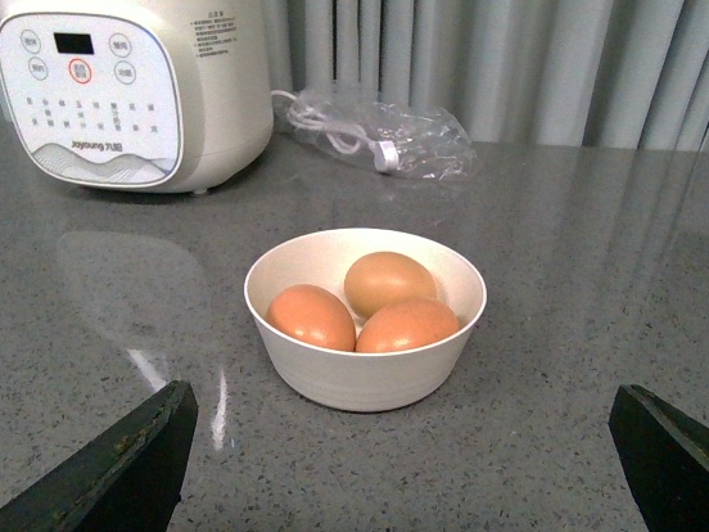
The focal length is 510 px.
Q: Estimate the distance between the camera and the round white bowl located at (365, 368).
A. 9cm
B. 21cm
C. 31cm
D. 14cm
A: B
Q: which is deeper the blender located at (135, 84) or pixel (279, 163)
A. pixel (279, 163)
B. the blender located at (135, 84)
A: A
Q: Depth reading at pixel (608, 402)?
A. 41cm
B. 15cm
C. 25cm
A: C
